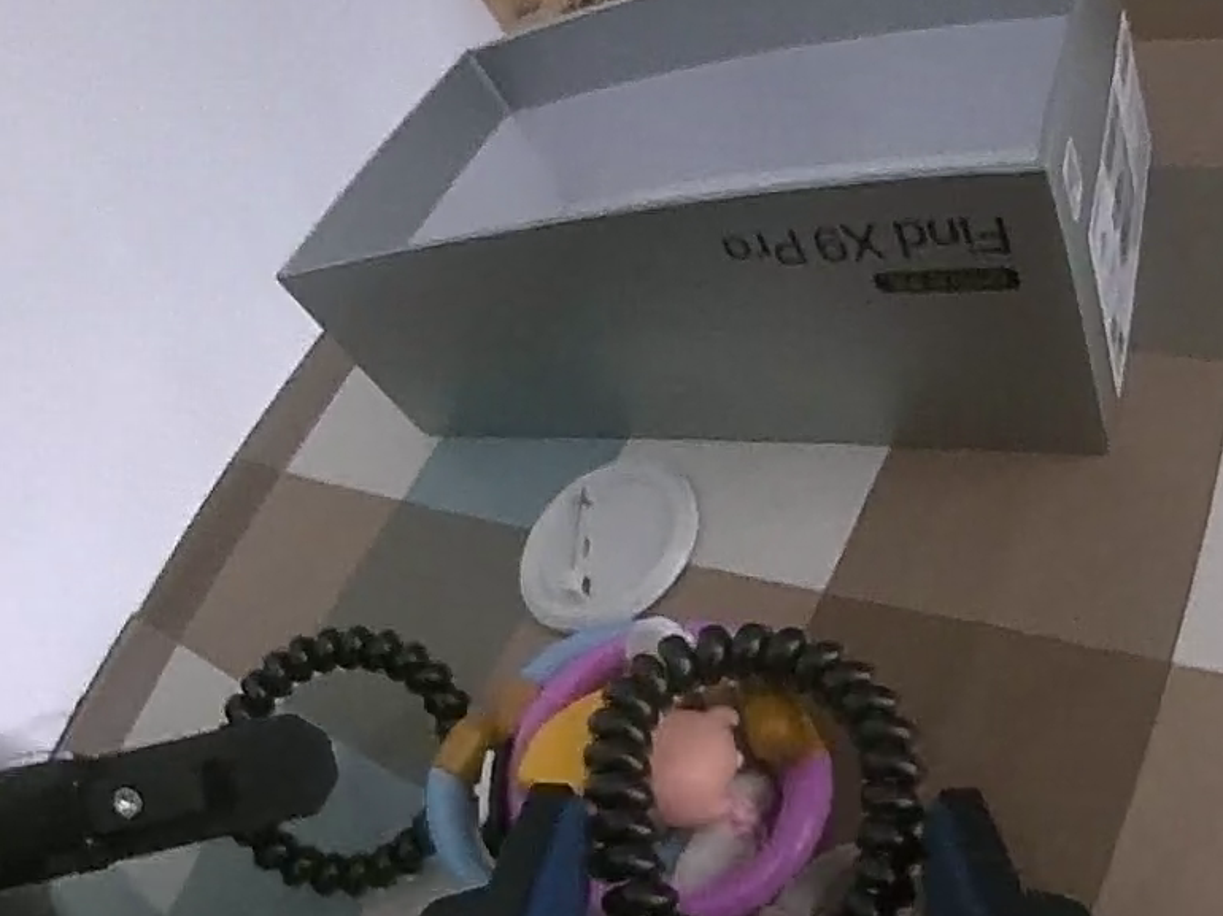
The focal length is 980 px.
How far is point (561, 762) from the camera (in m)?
0.141
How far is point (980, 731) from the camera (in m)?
0.148
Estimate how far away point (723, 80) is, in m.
0.232
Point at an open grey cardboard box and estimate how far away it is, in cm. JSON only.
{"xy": [783, 251], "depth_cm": 15.0}
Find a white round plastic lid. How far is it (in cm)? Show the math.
Pixel: (612, 540)
Edge pixels: (534, 620), (680, 474)
Apparent size = √((680 - 534)² + (620 - 474)²) = 206 px
True size ≈ 4.3 cm
Depth = focal length × true size / apparent size = 980 × 4.3 / 206 = 20.5 cm
